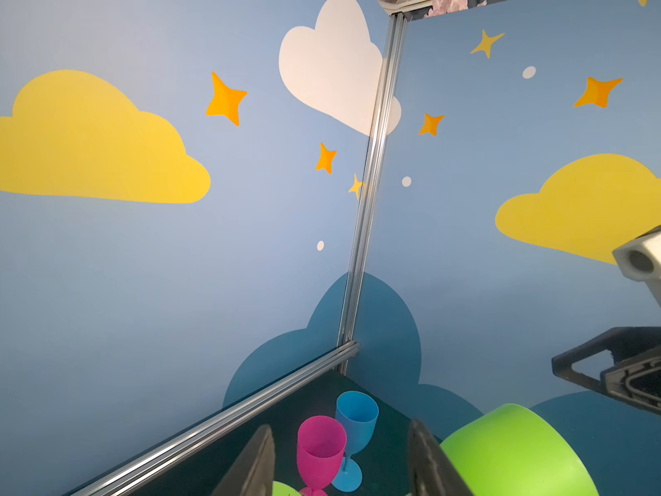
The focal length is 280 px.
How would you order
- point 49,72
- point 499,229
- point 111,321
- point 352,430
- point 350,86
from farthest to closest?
point 350,86 → point 499,229 → point 352,430 → point 111,321 → point 49,72

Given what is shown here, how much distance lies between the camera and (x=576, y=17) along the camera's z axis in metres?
0.529

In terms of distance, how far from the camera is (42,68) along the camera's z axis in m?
0.313

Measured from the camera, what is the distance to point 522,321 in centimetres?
59.6

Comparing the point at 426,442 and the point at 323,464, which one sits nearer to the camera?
the point at 426,442

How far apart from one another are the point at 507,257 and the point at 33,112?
30.59 inches

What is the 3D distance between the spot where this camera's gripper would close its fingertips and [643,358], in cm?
29.1

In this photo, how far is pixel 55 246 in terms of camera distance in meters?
0.341

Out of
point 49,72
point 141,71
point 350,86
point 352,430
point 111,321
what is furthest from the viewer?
point 350,86

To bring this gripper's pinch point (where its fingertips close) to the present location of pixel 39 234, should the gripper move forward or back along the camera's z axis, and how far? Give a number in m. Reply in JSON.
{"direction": "forward", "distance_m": 0.242}

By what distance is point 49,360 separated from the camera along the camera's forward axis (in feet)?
1.164

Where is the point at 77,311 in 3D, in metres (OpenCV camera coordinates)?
(-0.328, 0.077, 0.368)

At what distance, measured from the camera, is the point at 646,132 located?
0.476 m

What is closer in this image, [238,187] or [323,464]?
[323,464]

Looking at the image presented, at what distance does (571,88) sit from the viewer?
0.533 meters

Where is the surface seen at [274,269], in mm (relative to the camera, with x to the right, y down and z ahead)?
(-121, 48, 615)

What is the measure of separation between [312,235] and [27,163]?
1.522 feet

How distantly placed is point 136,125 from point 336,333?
69.5cm

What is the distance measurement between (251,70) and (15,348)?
0.471 m

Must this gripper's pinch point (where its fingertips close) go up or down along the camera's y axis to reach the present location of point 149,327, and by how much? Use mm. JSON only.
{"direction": "down", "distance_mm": 58}

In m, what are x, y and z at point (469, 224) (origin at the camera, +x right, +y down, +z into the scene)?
(0.331, -0.047, 0.654)

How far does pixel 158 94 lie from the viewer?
391 mm

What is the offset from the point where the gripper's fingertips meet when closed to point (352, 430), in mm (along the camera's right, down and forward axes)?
(39, 250, 389)

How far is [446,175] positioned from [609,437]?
611 millimetres

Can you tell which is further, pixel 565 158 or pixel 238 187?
pixel 565 158

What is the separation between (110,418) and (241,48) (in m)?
0.569

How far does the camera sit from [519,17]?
0.578m
